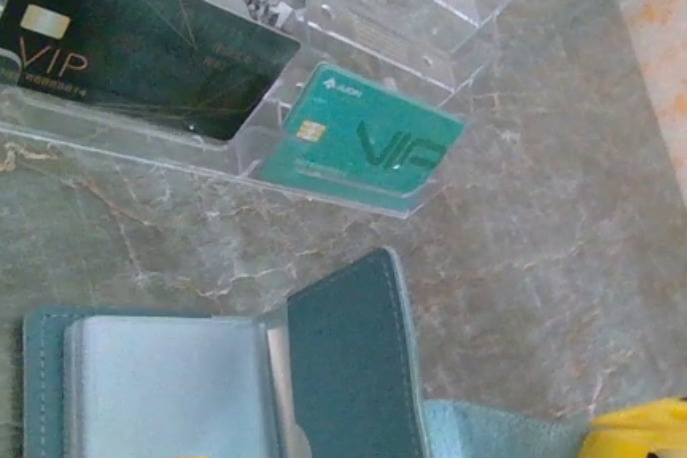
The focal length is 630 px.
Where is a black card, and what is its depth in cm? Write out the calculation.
Position in the image: (102, 34)
Endpoints: (9, 1), (253, 106)
Span in the image = √((253 - 9)² + (106 - 1)²) = 266 px
True span ≈ 8.2 cm
Depth = focal length × true span / span in the image = 630 × 8.2 / 266 = 19.4 cm
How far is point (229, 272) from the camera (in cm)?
23.3
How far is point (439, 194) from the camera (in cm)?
34.9
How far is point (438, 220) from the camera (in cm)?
34.1
